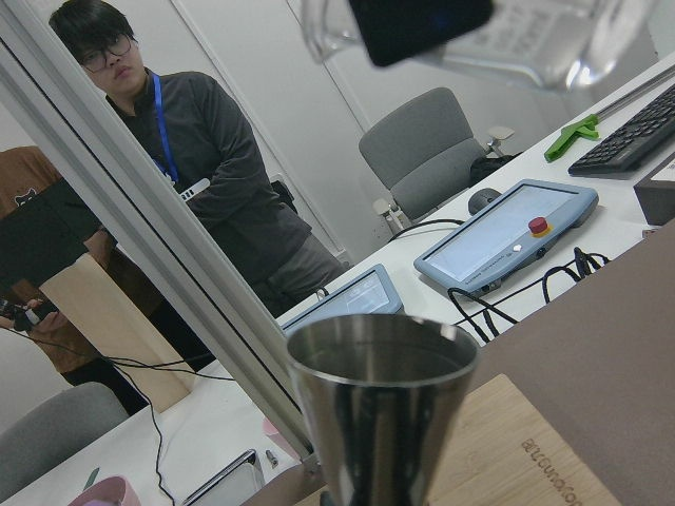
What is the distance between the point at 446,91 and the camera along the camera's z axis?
196.7 cm

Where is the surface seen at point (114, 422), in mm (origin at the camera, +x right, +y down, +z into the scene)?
(-577, 429, 1264)

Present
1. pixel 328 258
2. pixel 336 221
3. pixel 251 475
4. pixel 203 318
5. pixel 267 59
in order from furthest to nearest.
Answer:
1. pixel 336 221
2. pixel 267 59
3. pixel 328 258
4. pixel 251 475
5. pixel 203 318

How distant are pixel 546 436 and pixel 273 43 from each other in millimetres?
2161

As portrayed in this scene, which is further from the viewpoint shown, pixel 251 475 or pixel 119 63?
pixel 119 63

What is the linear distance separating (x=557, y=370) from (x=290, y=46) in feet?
6.847

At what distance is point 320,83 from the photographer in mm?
2281

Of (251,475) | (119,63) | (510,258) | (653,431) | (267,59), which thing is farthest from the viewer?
(267,59)

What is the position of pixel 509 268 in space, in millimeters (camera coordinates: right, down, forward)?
(274, 20, 782)

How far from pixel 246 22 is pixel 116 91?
105.9cm

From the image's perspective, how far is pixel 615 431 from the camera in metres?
0.378

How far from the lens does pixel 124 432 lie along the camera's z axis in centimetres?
118.6

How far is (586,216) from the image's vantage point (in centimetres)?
81.6

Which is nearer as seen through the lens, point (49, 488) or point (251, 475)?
point (251, 475)

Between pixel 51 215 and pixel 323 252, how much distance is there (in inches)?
30.07

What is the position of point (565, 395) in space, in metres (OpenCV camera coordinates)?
(0.200, 0.123, 0.431)

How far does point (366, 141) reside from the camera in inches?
79.30

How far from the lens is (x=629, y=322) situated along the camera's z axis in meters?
0.459

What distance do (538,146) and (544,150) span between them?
0.178 feet

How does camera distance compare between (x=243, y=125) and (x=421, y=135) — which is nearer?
(x=243, y=125)

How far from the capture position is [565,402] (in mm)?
425

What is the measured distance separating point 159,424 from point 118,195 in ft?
2.791

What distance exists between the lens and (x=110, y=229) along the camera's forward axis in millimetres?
419
